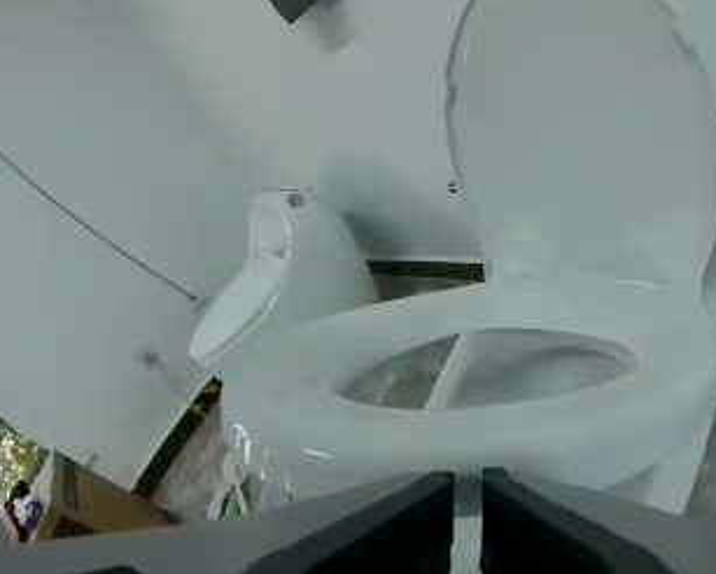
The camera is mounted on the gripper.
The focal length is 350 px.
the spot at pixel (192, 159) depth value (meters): 1.59
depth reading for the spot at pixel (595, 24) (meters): 0.25
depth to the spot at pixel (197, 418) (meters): 1.66
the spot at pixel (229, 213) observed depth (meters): 1.71
